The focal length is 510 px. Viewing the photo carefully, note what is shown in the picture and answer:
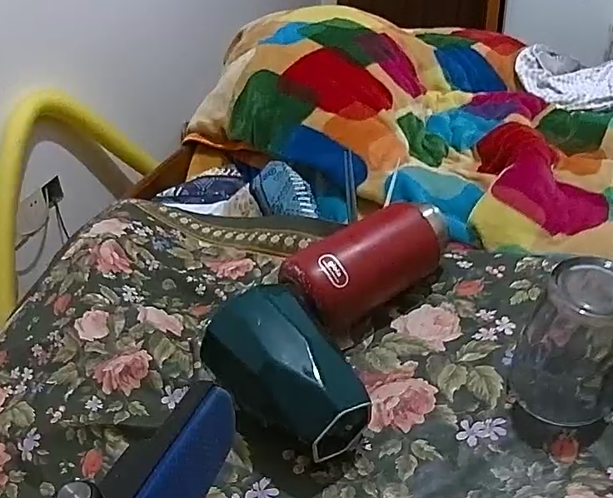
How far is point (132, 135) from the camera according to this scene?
1.57 m

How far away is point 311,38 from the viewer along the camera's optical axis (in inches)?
33.22

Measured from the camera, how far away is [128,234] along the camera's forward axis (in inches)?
23.06

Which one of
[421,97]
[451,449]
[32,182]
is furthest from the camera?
[32,182]

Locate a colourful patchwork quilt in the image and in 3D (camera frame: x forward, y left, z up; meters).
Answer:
[446, 120], at (0.834, -0.234, 0.222)

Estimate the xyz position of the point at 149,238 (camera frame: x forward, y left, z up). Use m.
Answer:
(0.606, 0.193, 0.012)

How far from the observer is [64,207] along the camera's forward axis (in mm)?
1341

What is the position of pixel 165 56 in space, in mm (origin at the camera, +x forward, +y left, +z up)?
(1637, 516, 641)

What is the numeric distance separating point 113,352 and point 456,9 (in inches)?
104.45

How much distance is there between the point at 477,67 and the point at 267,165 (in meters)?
0.53

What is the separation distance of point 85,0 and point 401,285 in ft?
4.34

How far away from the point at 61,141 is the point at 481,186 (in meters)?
1.13

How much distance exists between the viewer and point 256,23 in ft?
3.51

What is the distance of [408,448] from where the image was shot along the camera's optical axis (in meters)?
0.28

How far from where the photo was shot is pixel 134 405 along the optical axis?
0.37m

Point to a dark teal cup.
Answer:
(288, 371)

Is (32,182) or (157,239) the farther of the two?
(32,182)

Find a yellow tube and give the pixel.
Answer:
[7,191]

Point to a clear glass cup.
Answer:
(575, 346)

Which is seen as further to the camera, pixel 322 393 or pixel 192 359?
pixel 192 359

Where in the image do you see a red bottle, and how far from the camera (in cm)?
[362, 271], 33.4 cm

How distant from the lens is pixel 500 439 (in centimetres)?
26.7
